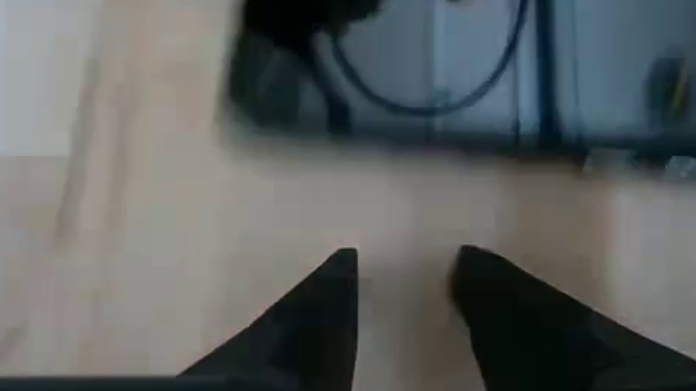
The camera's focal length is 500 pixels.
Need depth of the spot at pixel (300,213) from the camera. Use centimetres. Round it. 12 cm
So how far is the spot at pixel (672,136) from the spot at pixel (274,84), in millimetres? 97 mm
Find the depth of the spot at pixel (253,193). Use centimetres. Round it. 12 cm
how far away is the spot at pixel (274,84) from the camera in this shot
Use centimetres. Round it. 13 cm
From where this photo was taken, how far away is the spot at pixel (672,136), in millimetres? 111 mm
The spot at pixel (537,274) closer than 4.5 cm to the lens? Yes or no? No
